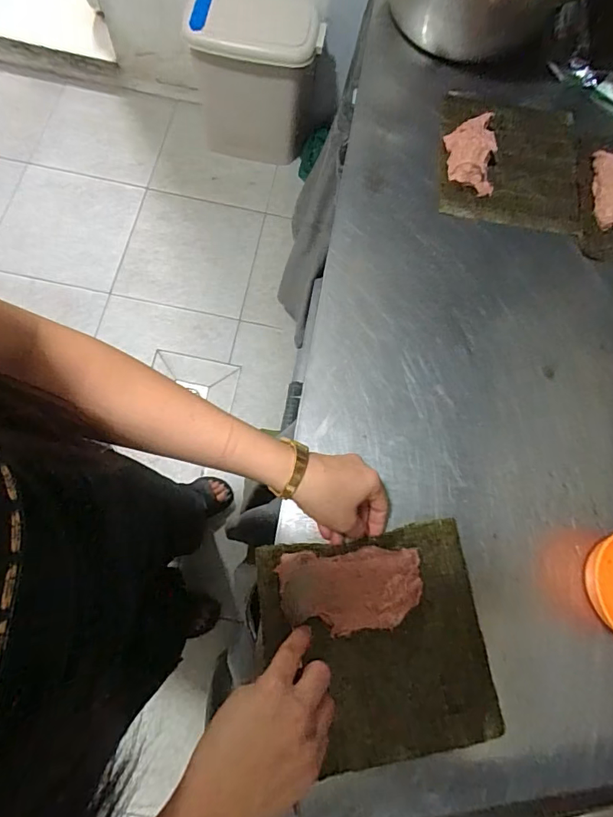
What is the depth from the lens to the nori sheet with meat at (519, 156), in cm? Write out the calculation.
Opposite edges: (448, 93), (576, 234)
Actual size parallel to the image plane ~ 25.2 cm
Apparent size = sqrt((576 - 448)**2 + (234 - 93)**2) = 190 px
Focal length ~ 460 px
Distance = focal length * actual size / apparent size = 460 * 25.2 / 190 = 61.0 cm
